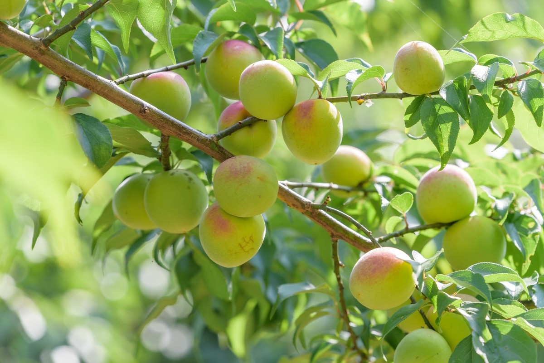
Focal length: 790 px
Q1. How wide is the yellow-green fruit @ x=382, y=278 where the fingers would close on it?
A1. Best guess: 3.9 centimetres.

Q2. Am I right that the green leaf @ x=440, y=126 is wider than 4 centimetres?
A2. No

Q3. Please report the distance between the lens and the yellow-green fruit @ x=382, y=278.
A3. 47.4 centimetres or so.

